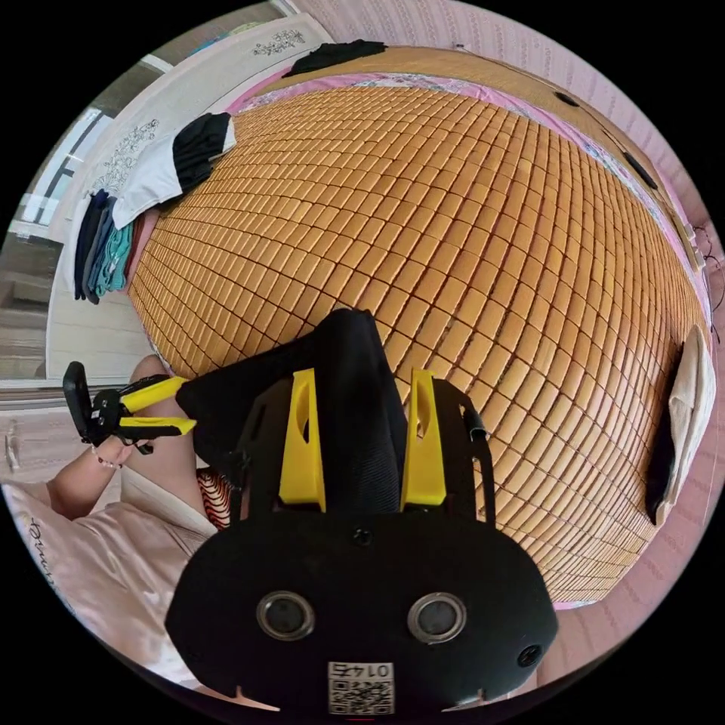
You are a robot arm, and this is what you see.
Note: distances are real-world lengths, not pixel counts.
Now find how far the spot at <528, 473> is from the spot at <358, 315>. 24.3 cm.
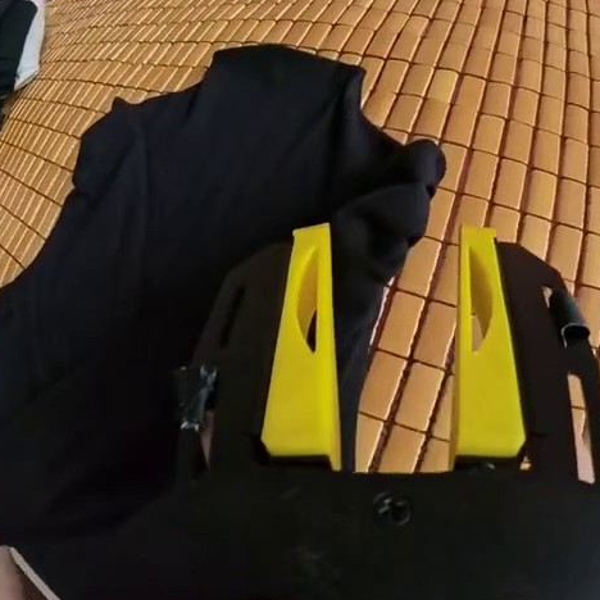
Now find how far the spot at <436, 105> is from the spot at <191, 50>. 28.8 cm.
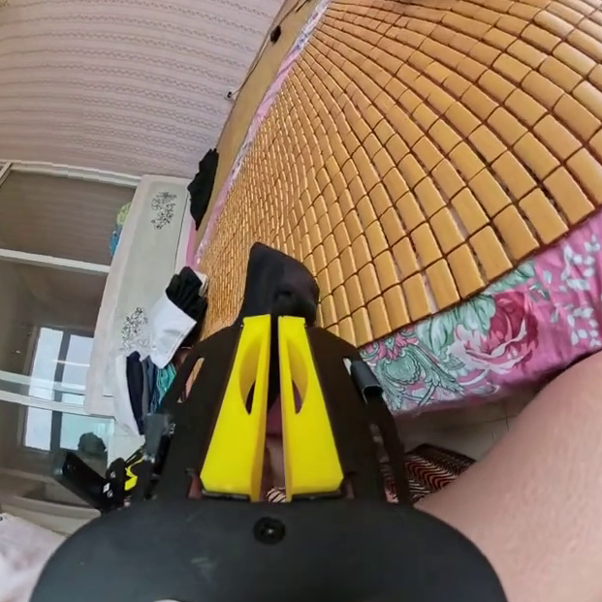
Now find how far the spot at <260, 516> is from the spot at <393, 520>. 2.7 cm.
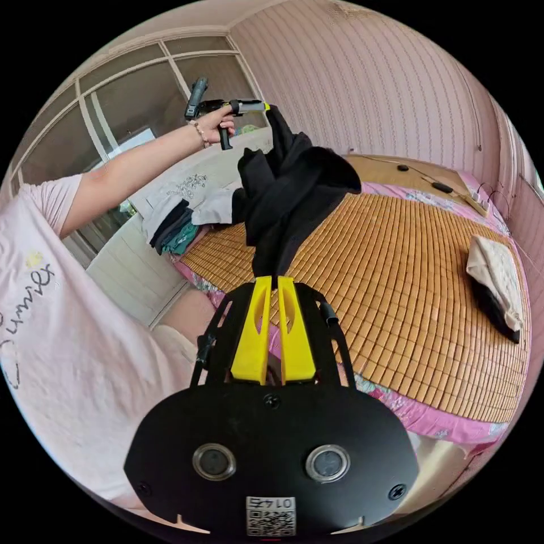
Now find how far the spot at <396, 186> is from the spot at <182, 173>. 149.4 cm.
